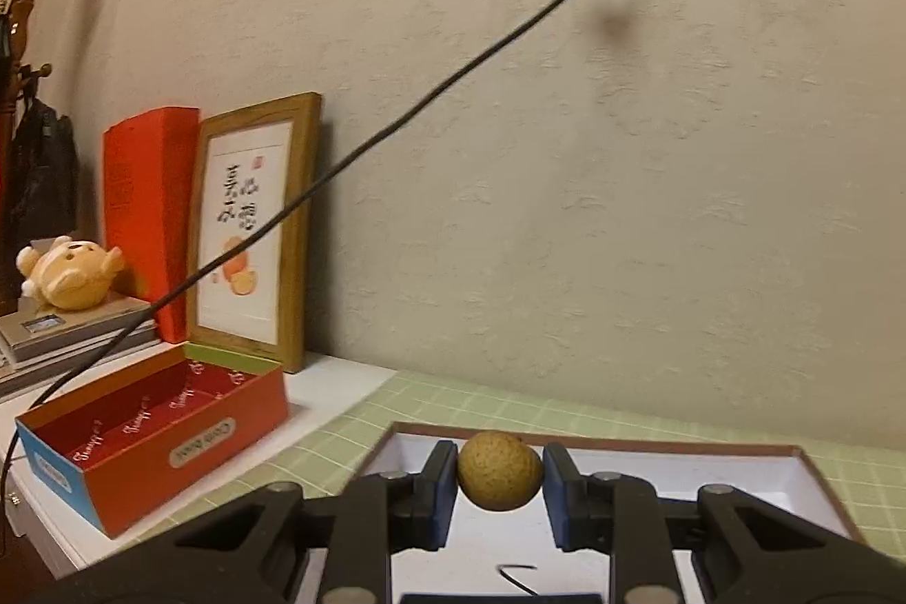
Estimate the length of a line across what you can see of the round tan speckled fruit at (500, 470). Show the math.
Physical size ≈ 2.2 cm
Endpoints: (500, 431), (500, 511)
Apparent size = 511 - 431 = 80 px
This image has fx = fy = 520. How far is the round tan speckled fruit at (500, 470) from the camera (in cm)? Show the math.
Distance from the camera = focal length × physical size / apparent size = 520 × 2.2 / 80 = 14.3 cm
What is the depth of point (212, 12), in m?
0.633
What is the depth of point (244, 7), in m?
0.605
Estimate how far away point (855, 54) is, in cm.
35.9
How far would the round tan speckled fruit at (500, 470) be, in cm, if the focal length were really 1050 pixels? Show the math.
Distance from the camera = focal length × physical size / apparent size = 1050 × 2.2 / 80 = 28.9 cm
